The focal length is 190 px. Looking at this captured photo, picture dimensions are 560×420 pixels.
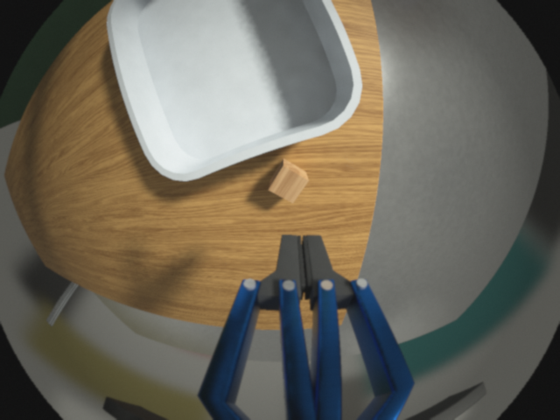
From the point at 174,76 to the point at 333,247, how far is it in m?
0.311

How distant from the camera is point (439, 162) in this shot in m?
1.016

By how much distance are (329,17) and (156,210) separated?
317 mm

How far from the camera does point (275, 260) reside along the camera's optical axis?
0.928 feet

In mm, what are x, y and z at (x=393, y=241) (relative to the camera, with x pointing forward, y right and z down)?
(1383, 967, 273)

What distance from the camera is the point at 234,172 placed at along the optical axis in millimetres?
214

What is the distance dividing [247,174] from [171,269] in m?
0.253

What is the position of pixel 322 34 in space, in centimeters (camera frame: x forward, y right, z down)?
(12.1, 4.1, -16.9)

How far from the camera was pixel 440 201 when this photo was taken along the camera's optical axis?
3.859ft

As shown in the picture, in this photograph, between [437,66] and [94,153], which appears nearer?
[94,153]

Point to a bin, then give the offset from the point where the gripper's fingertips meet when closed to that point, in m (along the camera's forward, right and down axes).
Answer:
(230, 77), offset (0.053, -0.063, -0.157)

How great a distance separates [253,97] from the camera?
6.65 inches

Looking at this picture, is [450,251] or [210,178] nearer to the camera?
[210,178]

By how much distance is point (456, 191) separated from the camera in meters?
1.117

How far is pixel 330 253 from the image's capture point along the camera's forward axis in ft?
0.898

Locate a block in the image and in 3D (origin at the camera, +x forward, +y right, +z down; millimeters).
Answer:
[288, 181], at (187, 8, -29)

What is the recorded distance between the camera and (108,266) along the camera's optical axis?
1.111 feet

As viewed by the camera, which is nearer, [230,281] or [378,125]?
[378,125]

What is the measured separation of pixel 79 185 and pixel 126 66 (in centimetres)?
29.4
